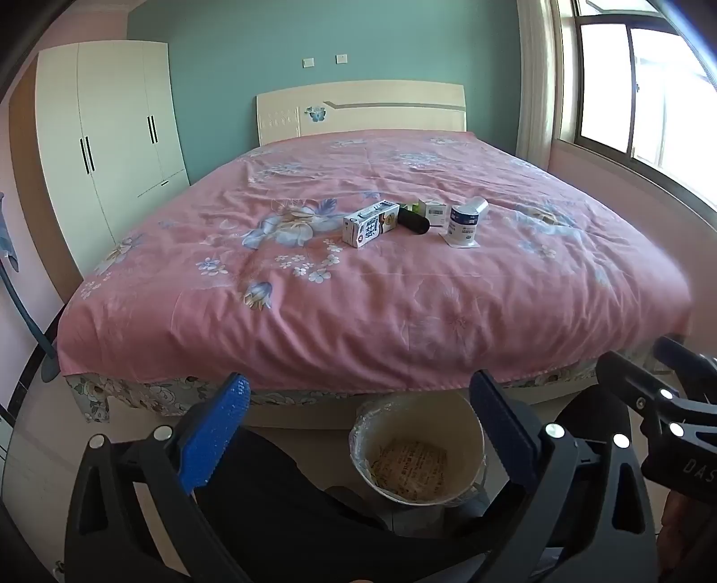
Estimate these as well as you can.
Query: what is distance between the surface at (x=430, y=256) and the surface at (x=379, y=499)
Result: 617 millimeters
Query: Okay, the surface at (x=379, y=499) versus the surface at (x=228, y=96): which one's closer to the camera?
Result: The surface at (x=379, y=499)
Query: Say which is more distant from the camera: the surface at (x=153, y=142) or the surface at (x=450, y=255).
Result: The surface at (x=153, y=142)
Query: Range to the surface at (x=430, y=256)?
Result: 414 millimeters
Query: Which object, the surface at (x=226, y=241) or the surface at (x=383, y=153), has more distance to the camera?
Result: The surface at (x=383, y=153)
